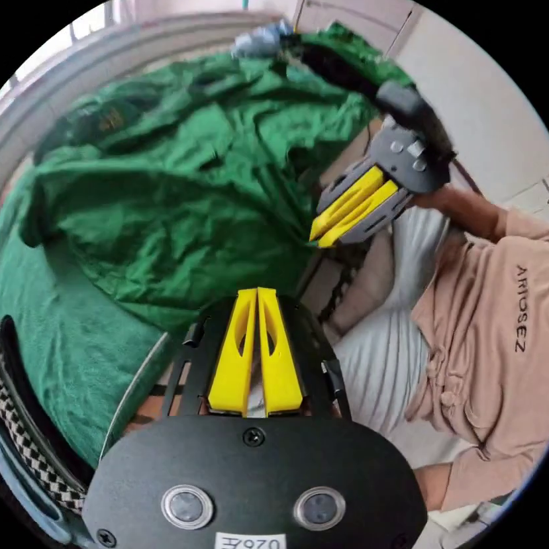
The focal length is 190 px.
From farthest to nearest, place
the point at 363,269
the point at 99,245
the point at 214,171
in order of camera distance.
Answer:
the point at 363,269
the point at 214,171
the point at 99,245

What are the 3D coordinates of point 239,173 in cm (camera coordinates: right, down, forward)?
(-5.3, -16.1, 27.1)

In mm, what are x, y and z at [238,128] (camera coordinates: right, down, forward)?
(-64, -286, 298)

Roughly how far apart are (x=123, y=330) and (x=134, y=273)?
0.087 meters

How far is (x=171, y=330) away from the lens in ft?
0.721

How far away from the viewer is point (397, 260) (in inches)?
19.59

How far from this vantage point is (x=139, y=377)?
0.193 meters

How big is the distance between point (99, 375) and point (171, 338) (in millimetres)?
147

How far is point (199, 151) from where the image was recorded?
0.917 feet

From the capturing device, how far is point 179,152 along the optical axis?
0.901 feet

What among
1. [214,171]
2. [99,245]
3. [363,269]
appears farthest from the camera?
[363,269]

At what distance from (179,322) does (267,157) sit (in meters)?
0.289

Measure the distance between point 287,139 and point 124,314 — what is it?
40.2cm

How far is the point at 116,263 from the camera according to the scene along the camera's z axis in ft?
0.699

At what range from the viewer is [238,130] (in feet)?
0.971

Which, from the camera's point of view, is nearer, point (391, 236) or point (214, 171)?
point (214, 171)

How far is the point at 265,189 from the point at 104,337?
337mm

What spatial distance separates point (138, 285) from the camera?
0.713 feet

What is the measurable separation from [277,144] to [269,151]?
0.024m

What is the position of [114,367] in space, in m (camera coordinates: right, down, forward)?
(-0.236, 0.131, 0.187)

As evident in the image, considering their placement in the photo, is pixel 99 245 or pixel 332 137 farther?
pixel 332 137

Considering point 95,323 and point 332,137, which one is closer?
point 95,323

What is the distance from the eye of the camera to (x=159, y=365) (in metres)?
0.212
